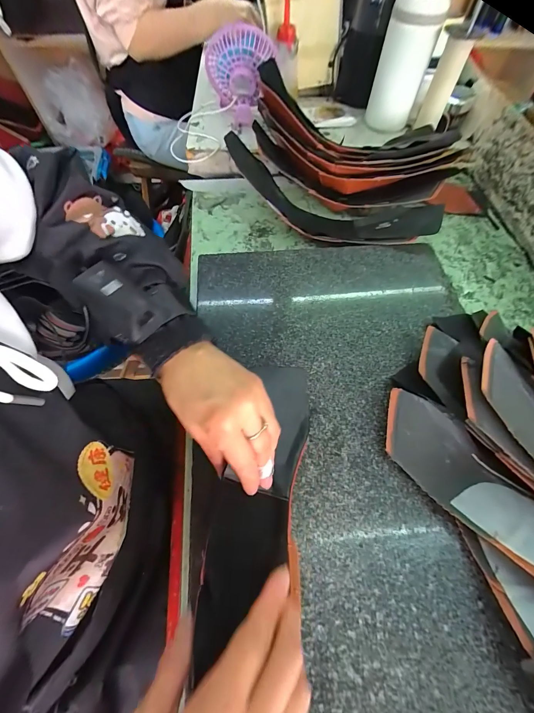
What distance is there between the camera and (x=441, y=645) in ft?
0.71

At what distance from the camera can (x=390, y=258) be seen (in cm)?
41.1

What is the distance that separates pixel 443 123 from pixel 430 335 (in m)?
0.50

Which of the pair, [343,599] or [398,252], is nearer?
[343,599]

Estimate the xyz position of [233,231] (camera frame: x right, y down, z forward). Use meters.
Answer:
(-0.054, -0.201, 0.469)

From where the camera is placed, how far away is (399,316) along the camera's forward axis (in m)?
0.36

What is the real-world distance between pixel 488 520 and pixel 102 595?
333 millimetres

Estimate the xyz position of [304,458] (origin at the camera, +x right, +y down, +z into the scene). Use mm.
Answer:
(36, 97, 278)

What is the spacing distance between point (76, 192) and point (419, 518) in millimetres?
406

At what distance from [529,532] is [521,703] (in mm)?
111

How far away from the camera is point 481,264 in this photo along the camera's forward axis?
0.45 metres

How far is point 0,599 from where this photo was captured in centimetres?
13.2

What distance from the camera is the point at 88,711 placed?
9.71 inches

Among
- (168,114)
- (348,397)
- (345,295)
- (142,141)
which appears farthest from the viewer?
(142,141)

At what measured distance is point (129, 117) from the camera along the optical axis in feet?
3.01

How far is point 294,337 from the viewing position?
34.2cm

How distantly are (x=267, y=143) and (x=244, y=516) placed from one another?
563 millimetres

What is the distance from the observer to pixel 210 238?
46.0cm

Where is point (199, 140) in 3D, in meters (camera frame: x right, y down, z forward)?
(-0.130, -0.416, 0.561)

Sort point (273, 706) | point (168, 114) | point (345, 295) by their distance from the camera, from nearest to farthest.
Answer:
point (273, 706) → point (345, 295) → point (168, 114)

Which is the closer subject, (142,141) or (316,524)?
(316,524)

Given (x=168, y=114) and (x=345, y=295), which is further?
(x=168, y=114)

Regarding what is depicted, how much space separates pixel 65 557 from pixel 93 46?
1236 mm
